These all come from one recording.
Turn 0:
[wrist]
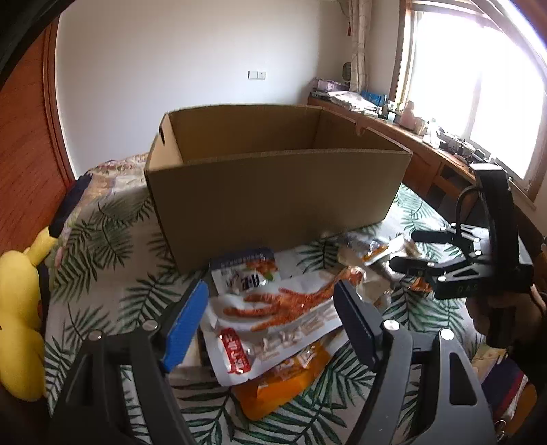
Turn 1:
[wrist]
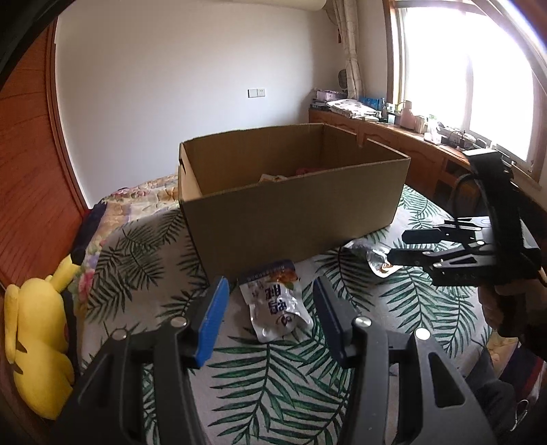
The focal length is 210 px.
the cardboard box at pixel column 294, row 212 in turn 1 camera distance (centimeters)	21
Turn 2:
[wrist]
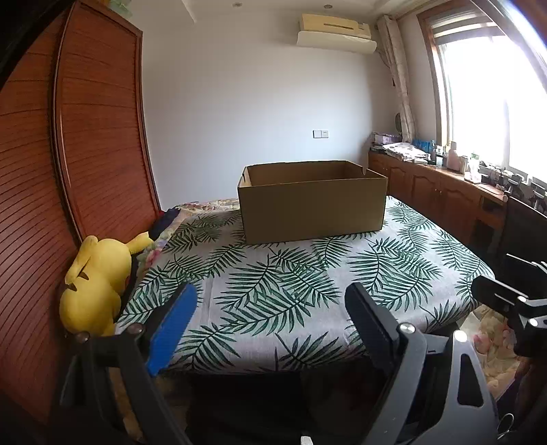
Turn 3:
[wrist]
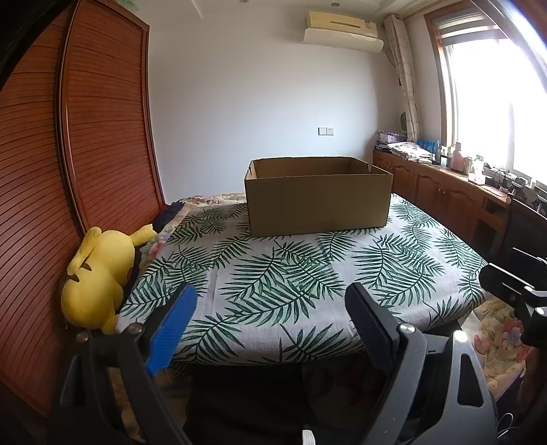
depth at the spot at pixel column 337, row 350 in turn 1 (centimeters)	7
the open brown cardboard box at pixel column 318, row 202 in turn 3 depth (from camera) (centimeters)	39
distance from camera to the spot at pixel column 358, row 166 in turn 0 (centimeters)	20
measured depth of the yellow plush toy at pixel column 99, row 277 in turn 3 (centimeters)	44
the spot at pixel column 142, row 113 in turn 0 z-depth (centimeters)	138
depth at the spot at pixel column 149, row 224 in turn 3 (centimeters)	108
